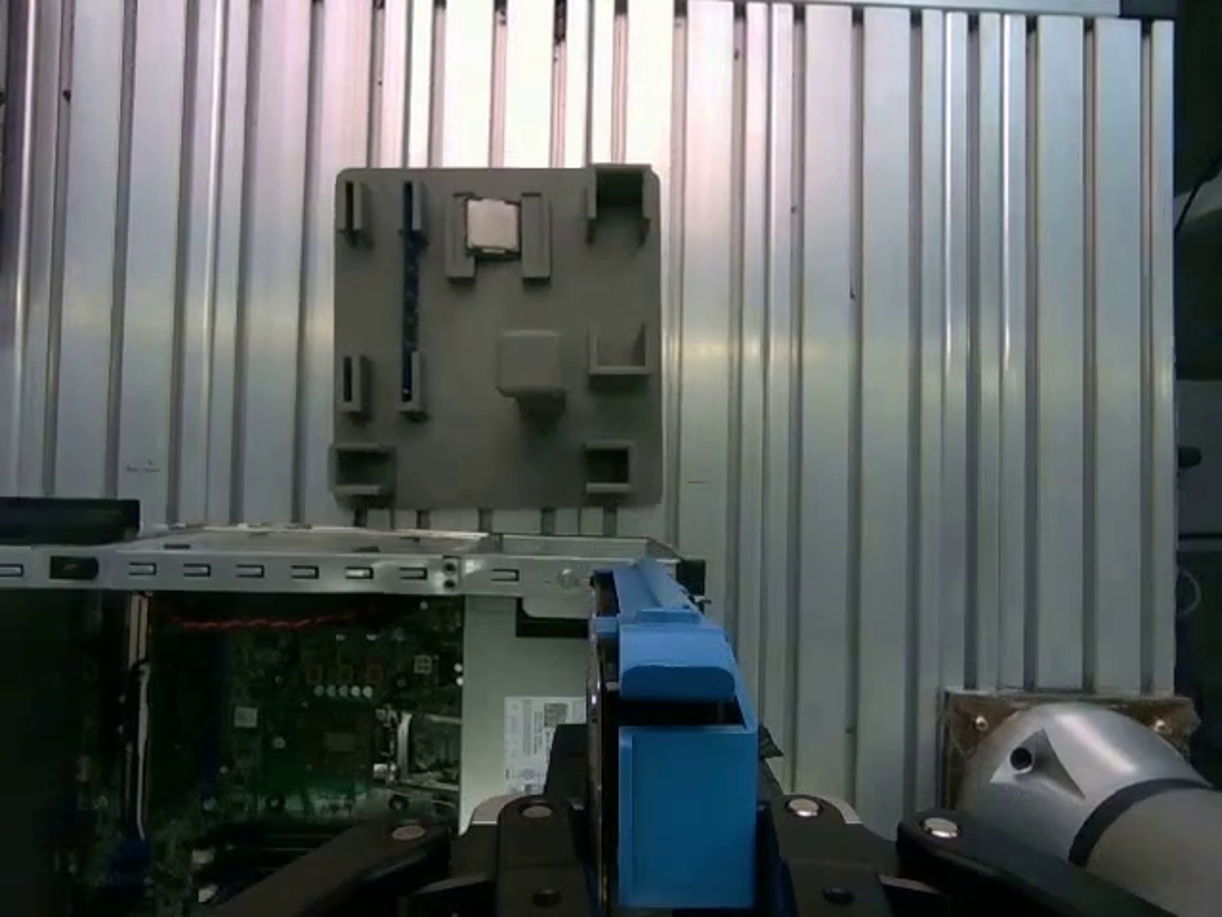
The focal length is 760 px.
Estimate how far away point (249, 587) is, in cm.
30.8
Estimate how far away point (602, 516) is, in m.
0.485
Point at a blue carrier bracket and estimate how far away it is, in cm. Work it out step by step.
Position in the image: (690, 749)
Endpoints: (619, 735), (755, 733)
Size in pixels = √((755 − 619)² + (735 − 733)²) = 136 px
Physical size ≈ 2.1 cm
Distance = focal length × physical size ÷ size in pixels = 760 × 2.1 ÷ 136 = 11.7 cm
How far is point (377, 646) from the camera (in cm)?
46.2
